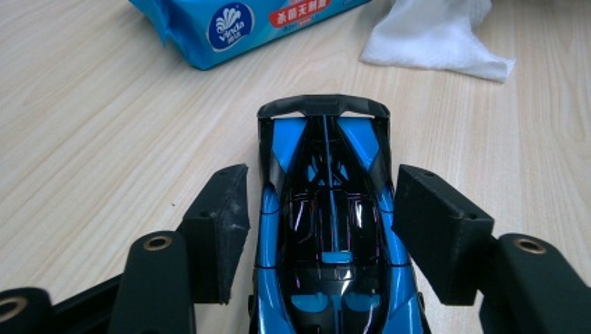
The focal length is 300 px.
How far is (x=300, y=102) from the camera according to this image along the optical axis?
164mm

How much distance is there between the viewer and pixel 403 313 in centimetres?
11.1

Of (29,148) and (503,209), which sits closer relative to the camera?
(503,209)

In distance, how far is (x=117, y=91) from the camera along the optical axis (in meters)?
0.212

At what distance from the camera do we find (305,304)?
113 mm

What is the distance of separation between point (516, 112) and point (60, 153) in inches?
11.51

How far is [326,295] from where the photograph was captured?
11.4 centimetres

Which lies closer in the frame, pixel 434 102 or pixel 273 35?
pixel 434 102

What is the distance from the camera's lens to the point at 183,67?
0.226 meters

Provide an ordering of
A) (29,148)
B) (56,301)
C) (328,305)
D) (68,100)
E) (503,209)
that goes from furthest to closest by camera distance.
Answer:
(68,100) → (29,148) → (503,209) → (56,301) → (328,305)

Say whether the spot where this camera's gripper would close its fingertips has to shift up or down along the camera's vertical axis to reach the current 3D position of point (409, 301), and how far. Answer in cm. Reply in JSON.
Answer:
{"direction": "down", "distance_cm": 4.3}

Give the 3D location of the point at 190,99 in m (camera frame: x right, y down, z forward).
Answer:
(-0.072, -0.047, 0.207)

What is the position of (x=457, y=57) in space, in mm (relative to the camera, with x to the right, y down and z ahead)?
(120, -81, 223)

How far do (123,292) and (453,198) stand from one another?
7.5 centimetres

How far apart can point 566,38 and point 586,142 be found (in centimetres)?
11.7

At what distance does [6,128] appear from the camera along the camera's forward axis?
0.192 m

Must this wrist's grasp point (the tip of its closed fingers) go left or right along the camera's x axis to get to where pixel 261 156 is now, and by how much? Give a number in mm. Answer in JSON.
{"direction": "left", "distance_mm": 26}

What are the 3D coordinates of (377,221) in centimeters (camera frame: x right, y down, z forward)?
(3.5, 2.4, 13.0)

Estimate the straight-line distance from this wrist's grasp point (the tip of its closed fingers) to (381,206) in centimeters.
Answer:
3.7

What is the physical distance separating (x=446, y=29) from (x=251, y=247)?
0.216 meters

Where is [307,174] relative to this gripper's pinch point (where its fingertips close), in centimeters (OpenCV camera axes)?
(-0.4, -0.4, 2.7)

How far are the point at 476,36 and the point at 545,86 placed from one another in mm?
68

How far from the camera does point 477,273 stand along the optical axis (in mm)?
72

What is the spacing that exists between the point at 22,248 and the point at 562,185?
0.946 feet

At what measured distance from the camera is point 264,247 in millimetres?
127

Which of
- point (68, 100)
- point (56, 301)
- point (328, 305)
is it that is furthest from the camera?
point (68, 100)

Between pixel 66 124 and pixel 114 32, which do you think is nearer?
pixel 66 124
